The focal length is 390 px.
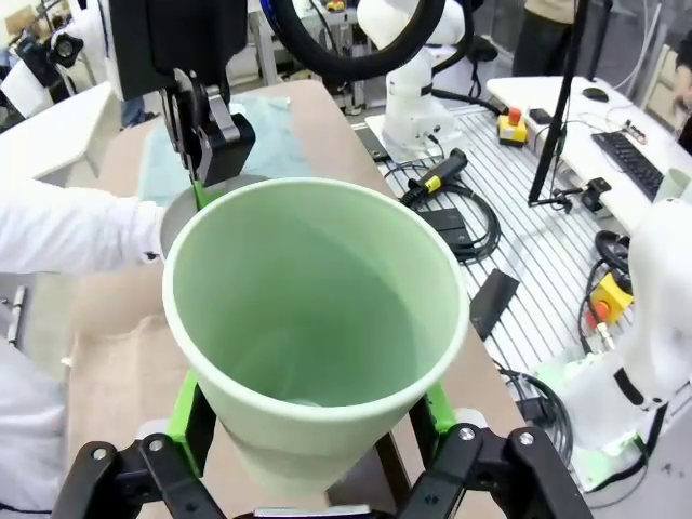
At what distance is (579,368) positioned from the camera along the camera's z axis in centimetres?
52.8

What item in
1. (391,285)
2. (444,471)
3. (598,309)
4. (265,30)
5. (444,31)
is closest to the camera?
(444,471)

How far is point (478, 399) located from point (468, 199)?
550 millimetres

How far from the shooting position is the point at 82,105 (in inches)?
45.23

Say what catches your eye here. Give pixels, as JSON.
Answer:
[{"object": "pale green cup", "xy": [314, 324]}]

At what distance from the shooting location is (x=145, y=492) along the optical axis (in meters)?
0.088

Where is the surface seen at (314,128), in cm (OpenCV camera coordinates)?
(-5.3, -30.9, 83.1)

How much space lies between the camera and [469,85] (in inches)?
87.32

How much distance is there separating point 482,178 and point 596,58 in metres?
0.985

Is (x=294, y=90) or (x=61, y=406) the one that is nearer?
(x=61, y=406)

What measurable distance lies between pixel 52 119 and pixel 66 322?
1046 millimetres

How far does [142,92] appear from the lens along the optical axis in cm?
18.6

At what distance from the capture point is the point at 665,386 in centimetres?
32.7

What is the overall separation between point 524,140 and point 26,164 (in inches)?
59.96

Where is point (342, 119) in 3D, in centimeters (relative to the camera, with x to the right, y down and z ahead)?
(0.9, -33.6, 84.7)

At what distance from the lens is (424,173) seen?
36.90 inches

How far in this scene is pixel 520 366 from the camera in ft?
1.979

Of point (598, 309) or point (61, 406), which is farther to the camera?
point (598, 309)
